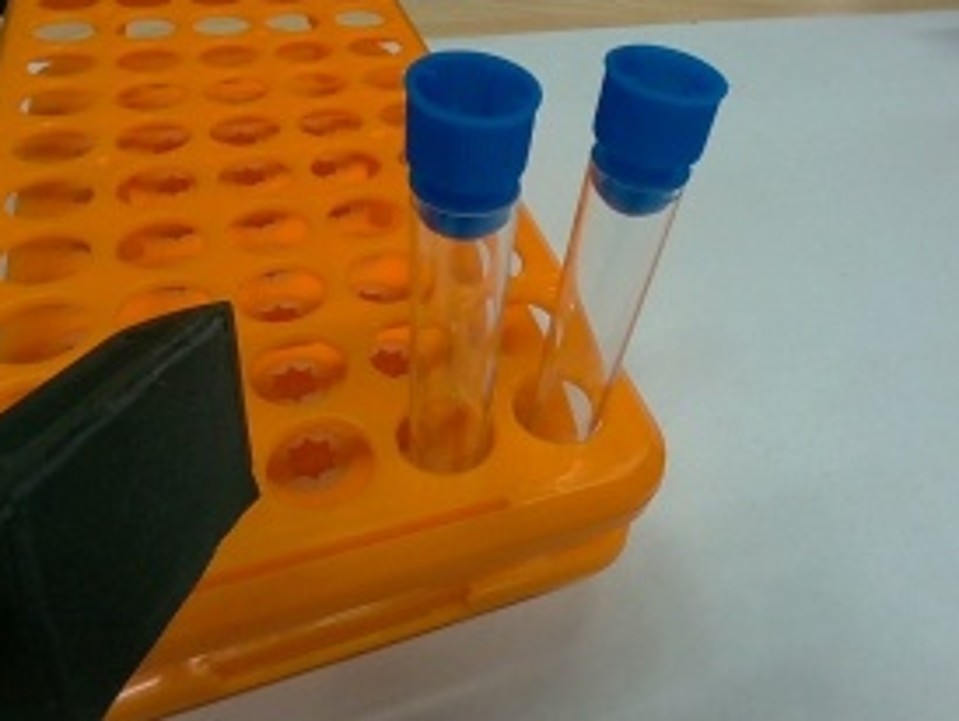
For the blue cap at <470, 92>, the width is 0.015 metres.
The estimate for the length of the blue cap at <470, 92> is 0.023 metres.
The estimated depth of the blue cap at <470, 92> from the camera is 0.093 metres.
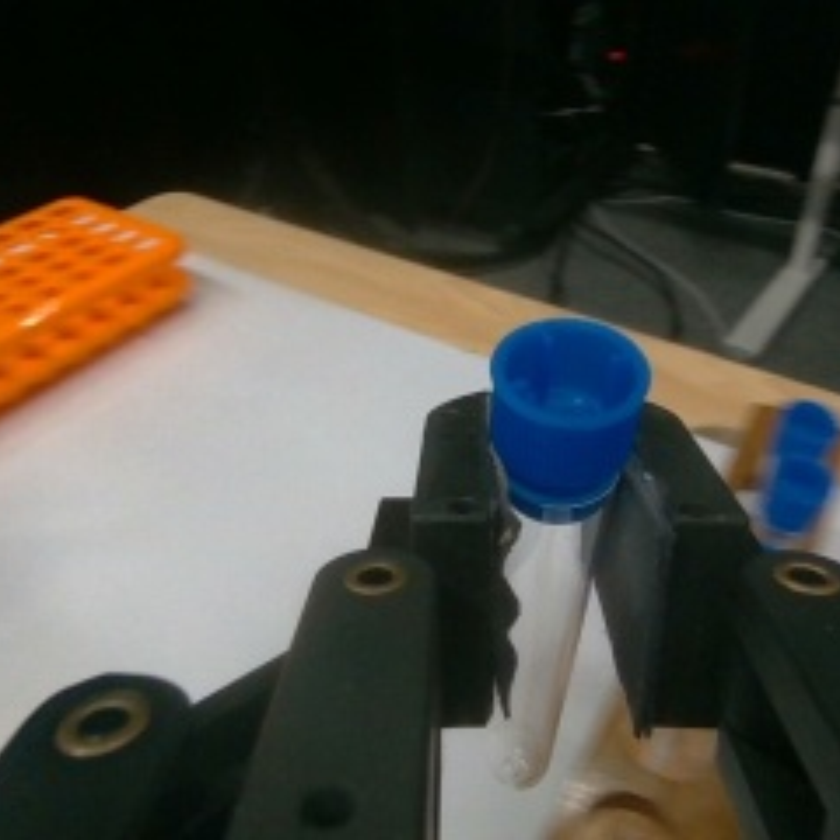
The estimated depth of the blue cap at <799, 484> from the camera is 0.195 metres.
